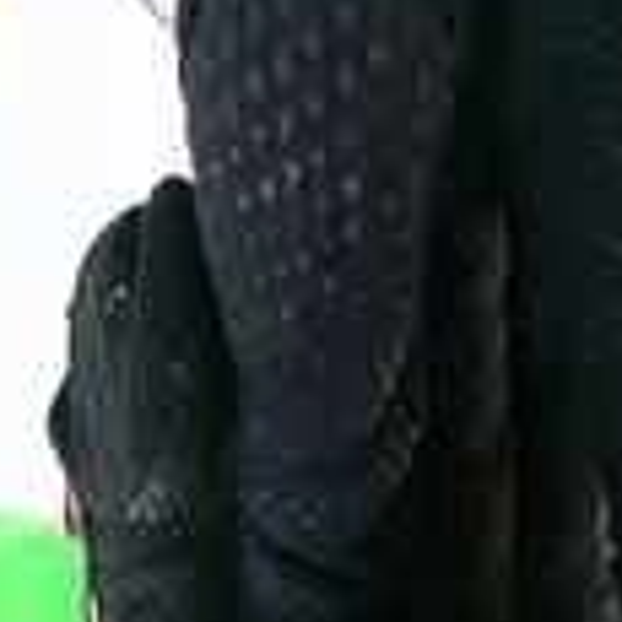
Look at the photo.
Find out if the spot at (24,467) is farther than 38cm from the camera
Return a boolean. True
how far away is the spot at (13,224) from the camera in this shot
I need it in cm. 60.9
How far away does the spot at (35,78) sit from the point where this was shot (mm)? 581
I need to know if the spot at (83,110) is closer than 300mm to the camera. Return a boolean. False
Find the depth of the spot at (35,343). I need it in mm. 634
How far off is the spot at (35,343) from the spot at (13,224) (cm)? 6.9
